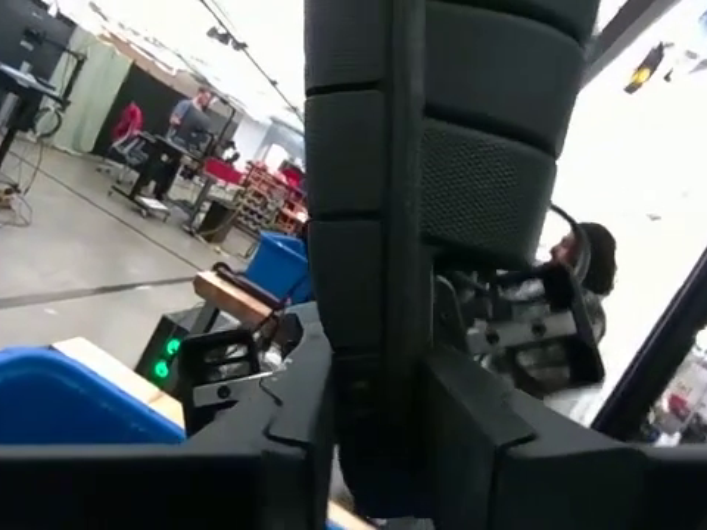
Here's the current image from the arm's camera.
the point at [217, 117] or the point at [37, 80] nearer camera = the point at [37, 80]
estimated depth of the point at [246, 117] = 5.78 meters
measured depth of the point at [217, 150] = 5.83 meters
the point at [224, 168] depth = 5.89 meters
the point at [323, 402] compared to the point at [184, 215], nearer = the point at [323, 402]
